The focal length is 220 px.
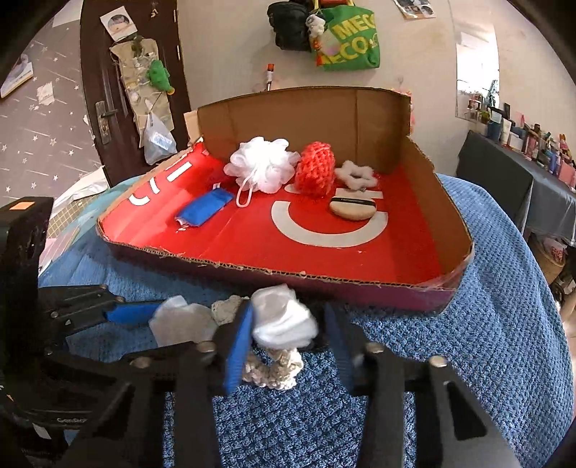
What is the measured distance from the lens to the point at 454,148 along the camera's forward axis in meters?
0.878

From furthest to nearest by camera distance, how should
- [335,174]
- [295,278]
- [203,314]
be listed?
[335,174], [203,314], [295,278]

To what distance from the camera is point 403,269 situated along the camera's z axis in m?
0.168

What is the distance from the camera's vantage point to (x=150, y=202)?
26.6cm

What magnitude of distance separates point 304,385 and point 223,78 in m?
1.566

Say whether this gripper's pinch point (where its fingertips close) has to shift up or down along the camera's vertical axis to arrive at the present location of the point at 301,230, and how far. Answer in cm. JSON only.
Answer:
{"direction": "up", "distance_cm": 5.6}

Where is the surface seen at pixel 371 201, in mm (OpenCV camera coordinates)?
(94, -55, 235)

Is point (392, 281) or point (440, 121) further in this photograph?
point (440, 121)

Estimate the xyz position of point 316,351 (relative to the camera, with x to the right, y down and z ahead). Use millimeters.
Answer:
(18, 66, 131)

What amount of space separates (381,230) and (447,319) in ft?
0.369

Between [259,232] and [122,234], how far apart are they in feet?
0.597

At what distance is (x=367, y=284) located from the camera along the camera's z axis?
0.375 feet

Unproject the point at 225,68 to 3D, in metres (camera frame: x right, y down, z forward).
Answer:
(-0.396, -1.143, 1.003)

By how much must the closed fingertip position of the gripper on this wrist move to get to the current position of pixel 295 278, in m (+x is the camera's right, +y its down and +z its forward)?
(0.003, -0.020, -0.002)

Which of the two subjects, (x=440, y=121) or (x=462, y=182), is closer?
(x=462, y=182)

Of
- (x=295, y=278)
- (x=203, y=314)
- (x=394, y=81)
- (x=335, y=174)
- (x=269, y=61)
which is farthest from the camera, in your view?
(x=269, y=61)

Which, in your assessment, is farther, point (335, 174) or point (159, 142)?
point (159, 142)

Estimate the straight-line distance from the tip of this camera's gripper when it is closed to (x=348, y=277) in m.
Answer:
0.065

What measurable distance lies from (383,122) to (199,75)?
1489 mm

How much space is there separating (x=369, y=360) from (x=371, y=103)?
0.317 metres

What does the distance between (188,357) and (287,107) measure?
338mm

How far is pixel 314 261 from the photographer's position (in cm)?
18.9

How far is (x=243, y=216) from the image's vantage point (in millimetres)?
249

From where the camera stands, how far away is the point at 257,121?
1.024ft

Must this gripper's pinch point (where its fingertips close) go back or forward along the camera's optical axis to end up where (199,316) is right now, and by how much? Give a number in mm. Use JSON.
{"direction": "forward", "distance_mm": 20}

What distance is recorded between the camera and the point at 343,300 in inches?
5.45

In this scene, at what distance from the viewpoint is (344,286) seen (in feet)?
0.397
